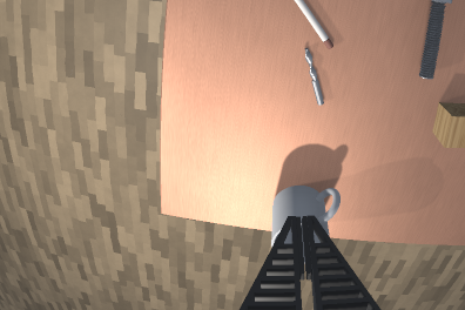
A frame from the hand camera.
- Lining up with the pen — what's the left/right and up/down move for the gripper?
Options: 20 mm left and 45 mm up | 20 mm left and 45 mm down | 20 mm right and 45 mm up | 20 mm right and 45 mm down
- 20 mm right and 45 mm up
- Which way, and how far, should the hand shift sideways to be centered on the mug?
Options: 23 mm left | 23 mm right
- 23 mm right
- What forward distance along the gripper's axis separates the fingertips from the cube?
Options: 61 mm | 124 mm | 504 mm | 250 mm
- 250 mm
- Which way should I jog the tool to line it up with the drill bit, left or right?
Options: right | left
- right
- What distance separates the pen from the camera?
Options: 394 mm | 720 mm
- 394 mm
- if the hand moves 100 mm straight ahead, does it still fall short of the bolt
Options: Yes | No
- Yes
- Estimate the left/right move needed to align the gripper with the surface at 166,44.
Options: 147 mm right | 147 mm left
- 147 mm left
- Checking alignment with the bolt: does the arm go left or right?
Options: left | right
- right
